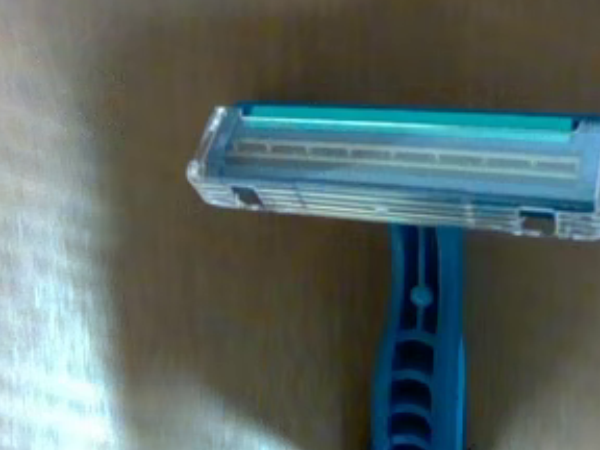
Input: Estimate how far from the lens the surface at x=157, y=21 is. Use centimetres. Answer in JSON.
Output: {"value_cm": 8}
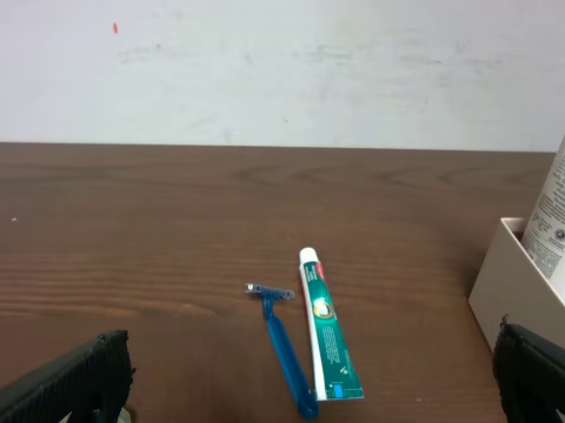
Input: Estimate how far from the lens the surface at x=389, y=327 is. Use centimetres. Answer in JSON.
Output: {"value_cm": 31}
